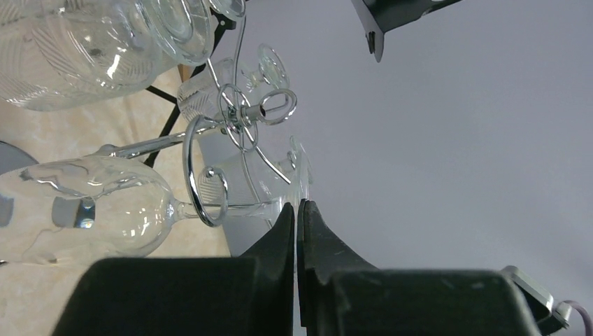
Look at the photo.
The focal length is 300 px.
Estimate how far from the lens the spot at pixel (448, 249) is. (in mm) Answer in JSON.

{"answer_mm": 729}

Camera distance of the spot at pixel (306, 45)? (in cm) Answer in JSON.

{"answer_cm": 74.6}

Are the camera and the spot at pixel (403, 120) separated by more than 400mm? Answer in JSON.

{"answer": true}

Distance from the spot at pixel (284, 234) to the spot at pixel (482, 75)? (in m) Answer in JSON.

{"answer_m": 0.730}

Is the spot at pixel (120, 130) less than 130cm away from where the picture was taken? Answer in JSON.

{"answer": true}

